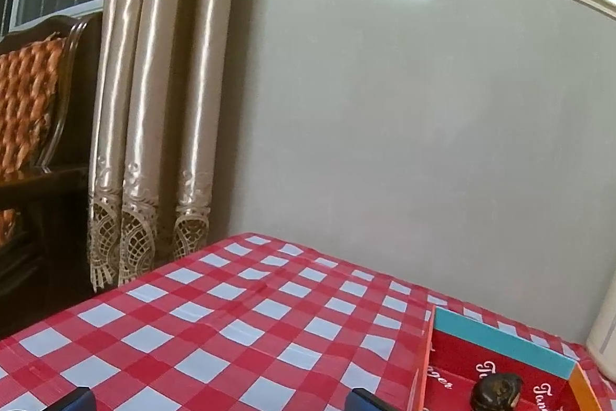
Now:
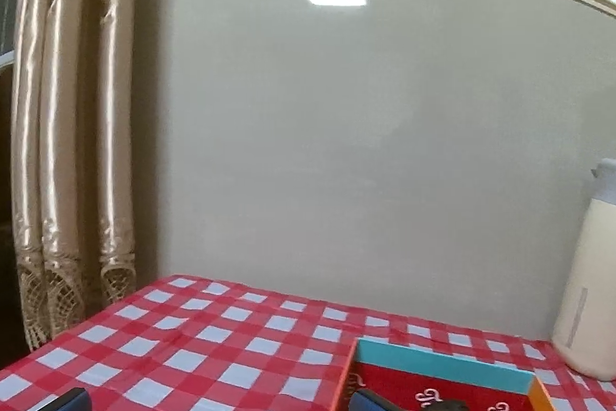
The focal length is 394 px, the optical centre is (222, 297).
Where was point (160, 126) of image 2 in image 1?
[249, 90]
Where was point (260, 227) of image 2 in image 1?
[336, 199]
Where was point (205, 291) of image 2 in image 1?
[279, 251]
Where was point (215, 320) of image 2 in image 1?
[290, 280]
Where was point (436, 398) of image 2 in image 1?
[493, 370]
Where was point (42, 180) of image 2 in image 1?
[130, 125]
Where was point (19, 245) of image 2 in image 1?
[98, 186]
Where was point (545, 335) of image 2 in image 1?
[581, 338]
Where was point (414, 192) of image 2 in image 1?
[482, 188]
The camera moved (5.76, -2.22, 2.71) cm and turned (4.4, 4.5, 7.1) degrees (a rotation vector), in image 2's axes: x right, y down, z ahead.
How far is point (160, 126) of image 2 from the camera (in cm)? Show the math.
In image 1: (249, 90)
Lens distortion: too large to triangulate
Estimated depth ~ 60.4 cm
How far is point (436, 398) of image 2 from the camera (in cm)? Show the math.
In image 1: (493, 370)
Lens distortion: too large to triangulate
Estimated depth ~ 28.3 cm
